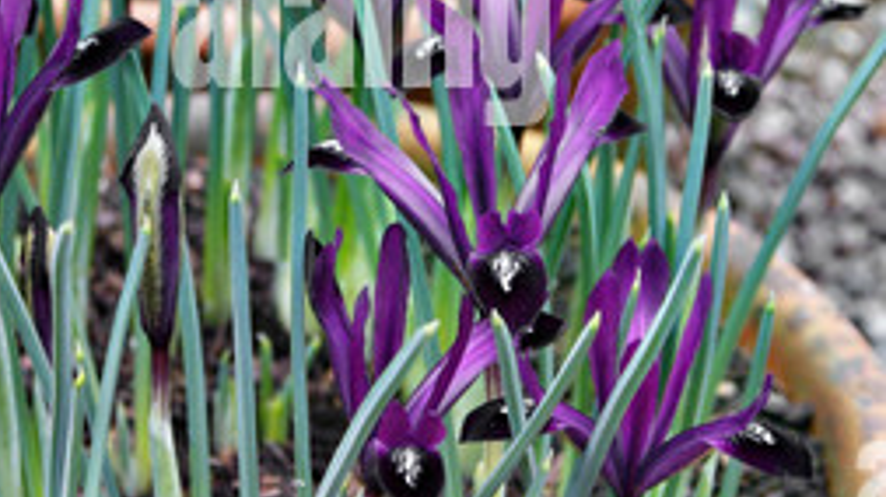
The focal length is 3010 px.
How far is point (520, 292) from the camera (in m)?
0.589
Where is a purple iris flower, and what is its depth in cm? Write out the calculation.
Position in the image: (653, 393)
Edges: (590, 320), (807, 474)
Apparent span = sqrt((807 - 590)**2 + (474 - 320)**2) = 266 px
Actual span ~ 5.5 cm
Distance = focal length * actual span / apparent span = 3010 * 5.5 / 266 = 62.2 cm
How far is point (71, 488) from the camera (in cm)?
62.9
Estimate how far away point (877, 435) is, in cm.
71.1
